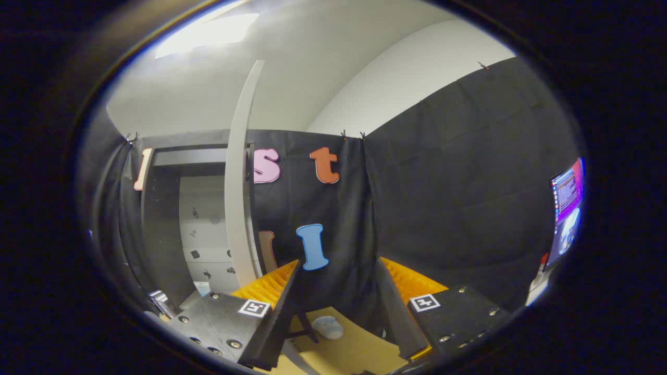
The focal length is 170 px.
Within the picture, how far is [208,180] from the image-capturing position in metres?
0.661

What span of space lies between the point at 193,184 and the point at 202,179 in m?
0.061

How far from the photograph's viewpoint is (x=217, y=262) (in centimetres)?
57.4

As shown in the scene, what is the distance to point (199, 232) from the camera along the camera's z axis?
1.867 ft

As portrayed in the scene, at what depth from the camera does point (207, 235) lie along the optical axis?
1.924 ft

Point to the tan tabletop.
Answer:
(359, 349)

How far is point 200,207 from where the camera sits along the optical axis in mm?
606

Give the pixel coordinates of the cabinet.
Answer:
(172,219)

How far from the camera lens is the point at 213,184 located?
2.197 ft

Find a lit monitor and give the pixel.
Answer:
[567,208]

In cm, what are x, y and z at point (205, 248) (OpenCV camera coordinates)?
(-59.6, 27.9, 56.3)

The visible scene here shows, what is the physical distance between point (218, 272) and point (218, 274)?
1.0 cm

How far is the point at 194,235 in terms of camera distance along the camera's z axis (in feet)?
1.801

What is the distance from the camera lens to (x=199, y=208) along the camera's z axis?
60.4cm

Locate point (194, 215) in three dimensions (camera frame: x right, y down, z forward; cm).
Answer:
(-66.4, 11.5, 57.7)
